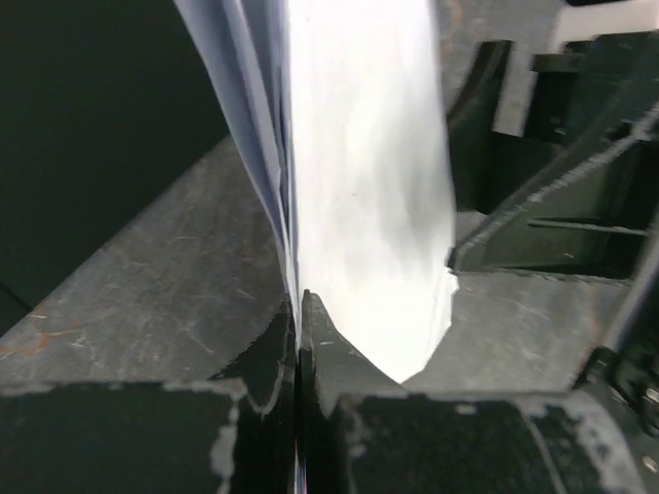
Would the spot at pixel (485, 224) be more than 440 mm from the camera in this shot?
no
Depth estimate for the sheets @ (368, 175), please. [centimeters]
about 21.6 cm
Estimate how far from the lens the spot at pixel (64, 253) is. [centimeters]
about 25.5 cm
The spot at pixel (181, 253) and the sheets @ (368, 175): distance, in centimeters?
about 13.6 cm
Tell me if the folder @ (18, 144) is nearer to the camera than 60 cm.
yes
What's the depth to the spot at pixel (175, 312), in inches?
about 10.7 in
